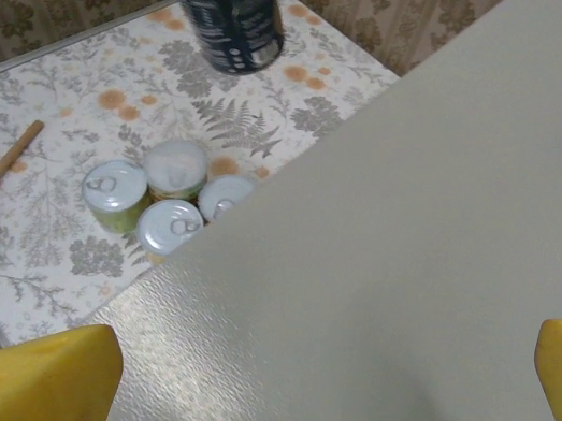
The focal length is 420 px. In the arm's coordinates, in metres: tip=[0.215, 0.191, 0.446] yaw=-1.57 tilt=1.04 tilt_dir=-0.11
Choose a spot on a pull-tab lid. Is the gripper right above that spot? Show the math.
Pull-tab lid: pixel (171, 220)
Spot straight below the gripper: (289, 394)
Error right in the picture: about -0.118 m
Error up in the picture: about 0.221 m
Picture right, in the arm's axes = (cos(yaw), sin(yaw)) = (cos(-1.57), sin(-1.57)) = (0.001, -1.000)
Picture up, in the arm's axes = (-sin(yaw), cos(yaw)) = (1.000, 0.001)
Move = error right * picture right + error up * picture up = -0.118 * (0.001, -1.000) + 0.221 * (1.000, 0.001) = (0.221, 0.118) m
New position = tip + move = (0.215, 0.191) + (0.221, 0.118) = (0.436, 0.309) m
Length of the move = sqrt(0.221^2 + 0.118^2) = 0.251 m
Lined up (within 0.02 m)? 0.251 >= 0.02, so no
